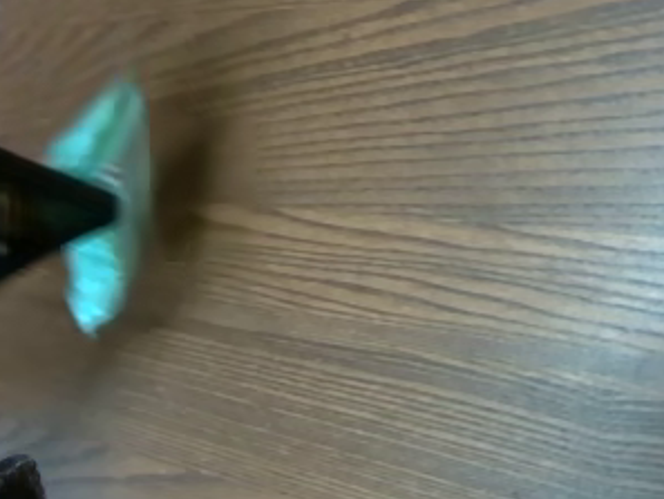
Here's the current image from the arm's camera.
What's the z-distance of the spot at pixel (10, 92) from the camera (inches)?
22.3 in.
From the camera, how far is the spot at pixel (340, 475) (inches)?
15.7 in.
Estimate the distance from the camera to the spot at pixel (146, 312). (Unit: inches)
18.9 in.
